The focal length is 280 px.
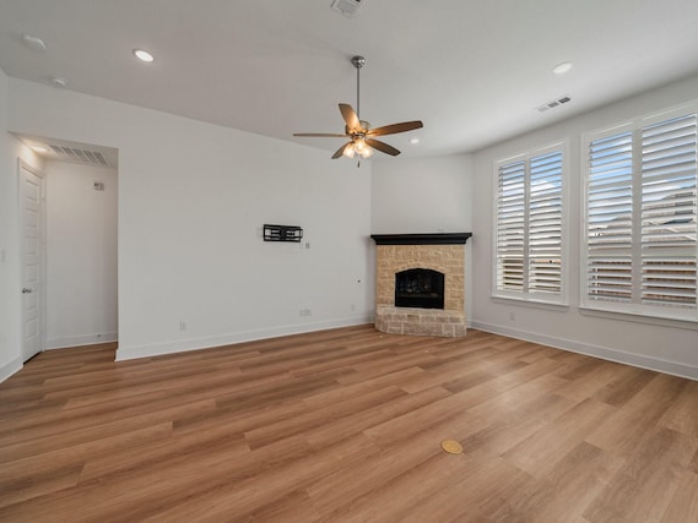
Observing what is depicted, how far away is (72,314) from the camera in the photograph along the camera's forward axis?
400 cm

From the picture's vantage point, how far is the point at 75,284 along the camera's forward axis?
4005mm

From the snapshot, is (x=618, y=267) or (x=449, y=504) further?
(x=618, y=267)

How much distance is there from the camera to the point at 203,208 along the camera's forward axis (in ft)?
13.0

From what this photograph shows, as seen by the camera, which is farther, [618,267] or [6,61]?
[618,267]

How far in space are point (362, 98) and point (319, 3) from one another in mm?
1312

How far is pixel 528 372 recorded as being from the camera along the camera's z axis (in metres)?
3.15

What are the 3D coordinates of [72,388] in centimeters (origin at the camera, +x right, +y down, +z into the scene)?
(-272, 126, 272)

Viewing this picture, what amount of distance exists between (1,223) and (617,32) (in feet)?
20.3

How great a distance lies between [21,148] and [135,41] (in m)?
2.20

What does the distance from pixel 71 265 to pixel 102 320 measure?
2.95ft

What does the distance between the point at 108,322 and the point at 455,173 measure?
250 inches

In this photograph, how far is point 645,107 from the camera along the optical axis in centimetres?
326

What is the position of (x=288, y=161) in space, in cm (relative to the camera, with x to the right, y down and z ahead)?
(-102, -170, 467)

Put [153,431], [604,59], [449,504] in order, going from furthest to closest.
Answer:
[604,59] → [153,431] → [449,504]

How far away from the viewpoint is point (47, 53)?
2.63 meters

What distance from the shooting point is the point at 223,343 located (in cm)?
412

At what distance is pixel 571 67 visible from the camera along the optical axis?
282 centimetres

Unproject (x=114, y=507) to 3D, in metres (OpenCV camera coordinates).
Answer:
(-1.21, 1.28, 1.43)

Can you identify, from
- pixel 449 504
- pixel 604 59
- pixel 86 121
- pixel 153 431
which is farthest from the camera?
pixel 86 121

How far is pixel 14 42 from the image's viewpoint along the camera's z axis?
8.21 feet

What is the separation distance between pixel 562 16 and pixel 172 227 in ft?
15.3
